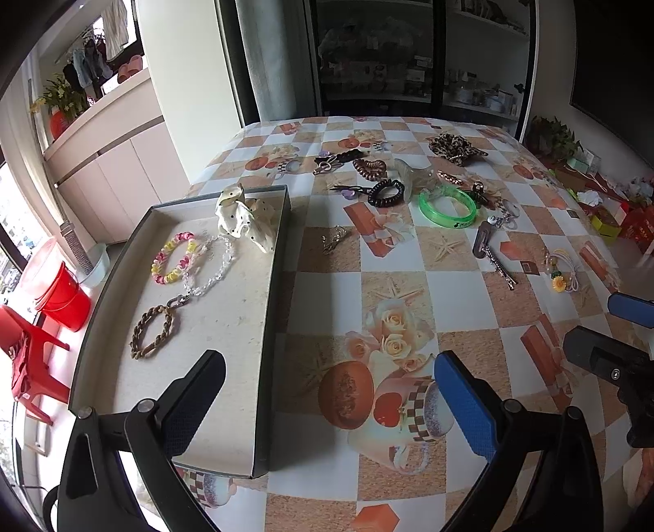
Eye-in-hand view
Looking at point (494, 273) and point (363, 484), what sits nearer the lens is point (363, 484).
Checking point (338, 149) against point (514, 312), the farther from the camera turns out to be point (338, 149).
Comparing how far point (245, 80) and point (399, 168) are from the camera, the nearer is point (399, 168).
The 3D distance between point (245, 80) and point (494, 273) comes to 73.1 centimeters.
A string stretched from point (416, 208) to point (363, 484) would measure 29.2 centimeters.
